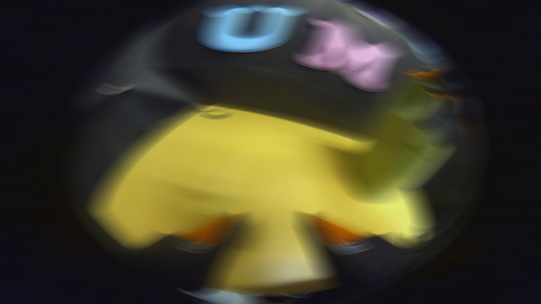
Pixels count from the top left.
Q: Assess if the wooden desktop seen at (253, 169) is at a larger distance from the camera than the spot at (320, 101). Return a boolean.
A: False
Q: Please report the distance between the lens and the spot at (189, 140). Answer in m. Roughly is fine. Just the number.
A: 0.38
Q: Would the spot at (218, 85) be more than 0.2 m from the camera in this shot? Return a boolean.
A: True
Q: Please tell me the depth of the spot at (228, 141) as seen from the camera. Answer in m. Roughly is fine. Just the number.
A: 0.42
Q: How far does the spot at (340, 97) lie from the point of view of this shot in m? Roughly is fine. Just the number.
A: 0.48
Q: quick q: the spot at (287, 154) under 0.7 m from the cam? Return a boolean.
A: True
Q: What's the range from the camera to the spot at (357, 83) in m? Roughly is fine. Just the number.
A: 0.40
